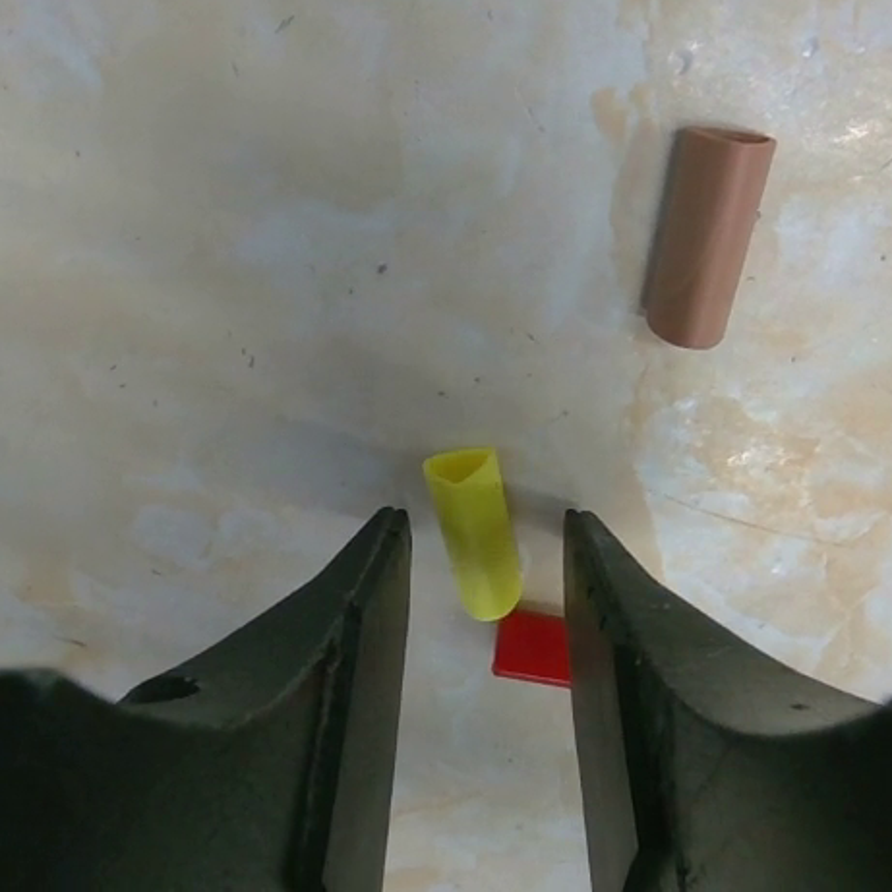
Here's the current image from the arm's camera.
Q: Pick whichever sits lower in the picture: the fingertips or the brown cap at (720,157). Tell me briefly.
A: The fingertips are lower in the picture.
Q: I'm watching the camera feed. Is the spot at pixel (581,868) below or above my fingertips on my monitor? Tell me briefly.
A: In the photo, the spot at pixel (581,868) is below the fingertips.
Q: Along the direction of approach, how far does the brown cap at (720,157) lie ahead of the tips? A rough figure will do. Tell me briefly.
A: Looks like 2 cm.
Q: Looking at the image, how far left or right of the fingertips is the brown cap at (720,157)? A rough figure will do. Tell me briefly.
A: 3 cm right, approximately.
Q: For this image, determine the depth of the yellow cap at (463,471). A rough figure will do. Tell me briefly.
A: Estimated at 14 cm.
